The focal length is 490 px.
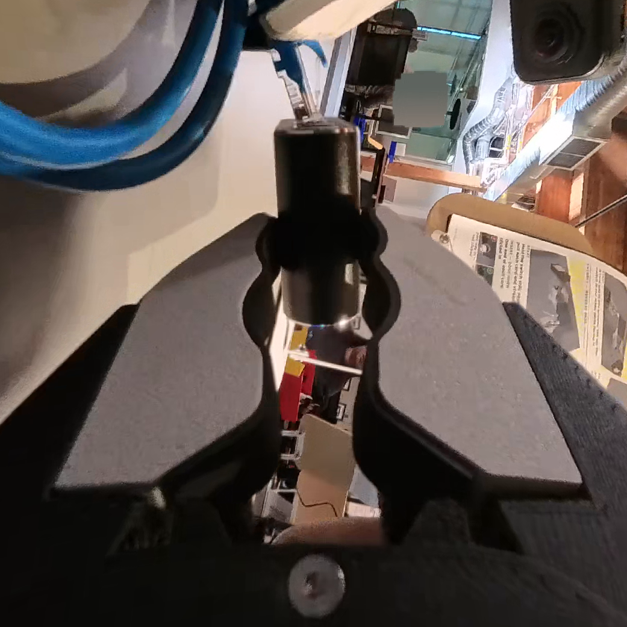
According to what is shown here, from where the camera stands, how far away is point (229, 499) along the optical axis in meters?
0.08

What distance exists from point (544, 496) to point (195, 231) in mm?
150

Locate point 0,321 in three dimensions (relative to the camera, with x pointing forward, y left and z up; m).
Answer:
(0.091, 0.057, 0.000)

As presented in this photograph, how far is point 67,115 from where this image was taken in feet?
0.30

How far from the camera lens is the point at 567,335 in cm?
59.1

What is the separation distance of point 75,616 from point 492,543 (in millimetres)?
48

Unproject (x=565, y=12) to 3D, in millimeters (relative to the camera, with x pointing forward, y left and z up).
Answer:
(186, -106, 128)

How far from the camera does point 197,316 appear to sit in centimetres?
9.2

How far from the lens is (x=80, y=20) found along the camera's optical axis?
0.09 metres

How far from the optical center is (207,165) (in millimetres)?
179

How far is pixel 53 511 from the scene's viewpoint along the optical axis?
65mm

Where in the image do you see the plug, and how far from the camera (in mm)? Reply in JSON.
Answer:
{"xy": [299, 97], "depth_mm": 126}

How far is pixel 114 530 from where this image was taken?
63mm
